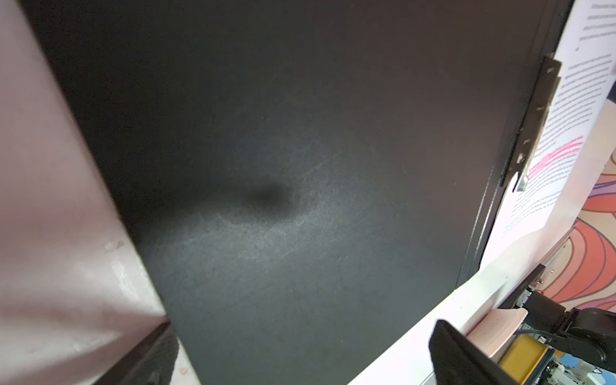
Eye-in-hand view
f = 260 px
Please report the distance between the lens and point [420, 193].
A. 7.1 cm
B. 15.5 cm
B
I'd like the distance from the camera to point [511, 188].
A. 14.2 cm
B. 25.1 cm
B
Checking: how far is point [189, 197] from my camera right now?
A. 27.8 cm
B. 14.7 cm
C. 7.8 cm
C
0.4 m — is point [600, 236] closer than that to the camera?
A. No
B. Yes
A
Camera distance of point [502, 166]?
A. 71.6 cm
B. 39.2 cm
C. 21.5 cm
C
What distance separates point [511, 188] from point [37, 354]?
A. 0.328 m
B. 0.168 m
A
